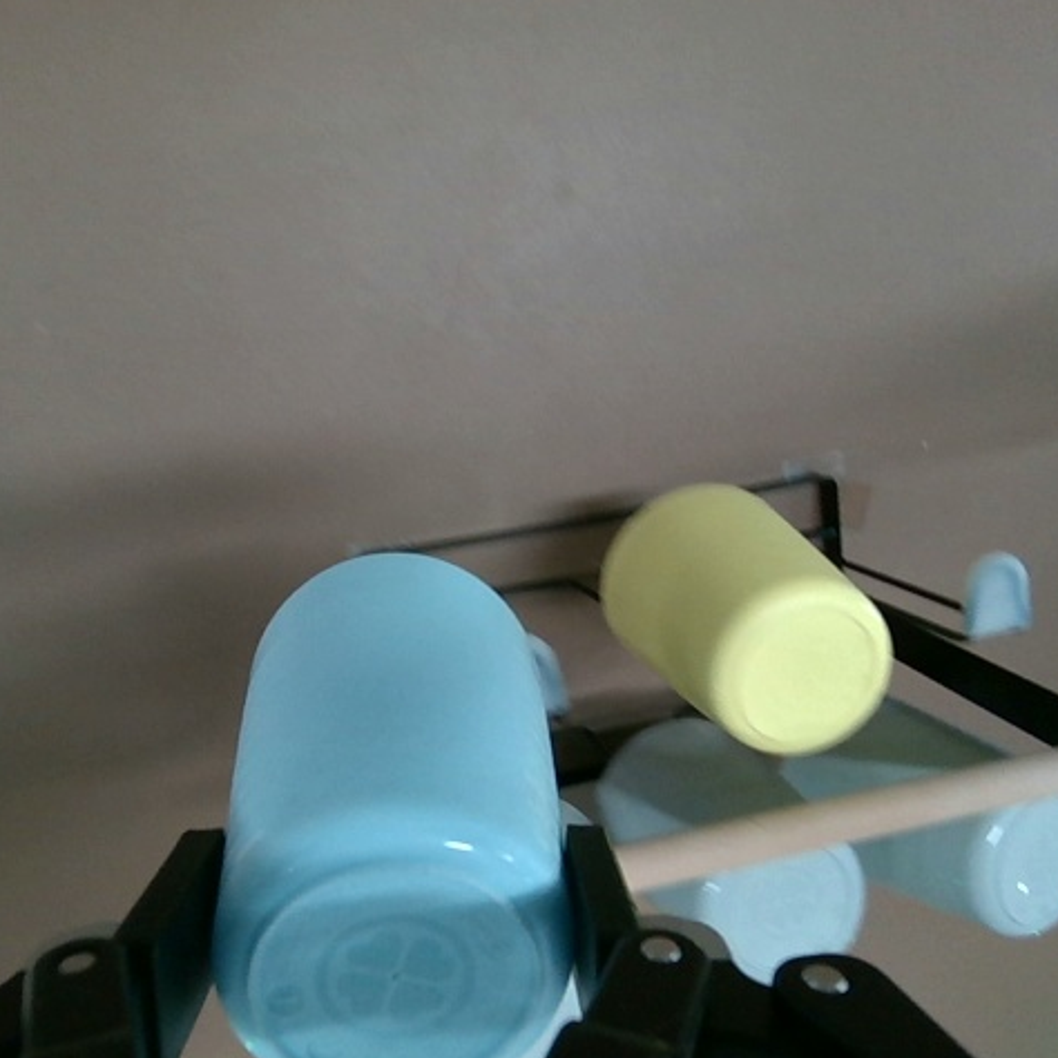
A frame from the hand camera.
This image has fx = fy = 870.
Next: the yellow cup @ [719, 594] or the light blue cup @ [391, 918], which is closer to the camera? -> Between the yellow cup @ [719, 594] and the light blue cup @ [391, 918], the one more in the foreground is the light blue cup.
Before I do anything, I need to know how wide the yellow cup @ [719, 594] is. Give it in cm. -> The yellow cup @ [719, 594] is roughly 6 centimeters across.
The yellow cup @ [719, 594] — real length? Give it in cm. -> Physically, the yellow cup @ [719, 594] is about 11 centimeters in length.
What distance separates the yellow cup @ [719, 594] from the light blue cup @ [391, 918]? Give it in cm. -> The yellow cup @ [719, 594] and the light blue cup @ [391, 918] are 17 centimeters apart.
